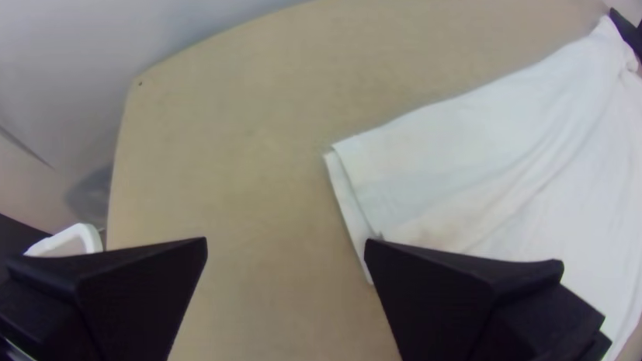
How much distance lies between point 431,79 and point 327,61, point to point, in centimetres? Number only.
10.4
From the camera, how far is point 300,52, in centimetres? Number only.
26.4
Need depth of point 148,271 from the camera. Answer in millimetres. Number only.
59
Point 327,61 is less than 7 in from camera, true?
no
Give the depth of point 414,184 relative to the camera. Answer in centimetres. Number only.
18.1
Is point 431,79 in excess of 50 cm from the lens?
no
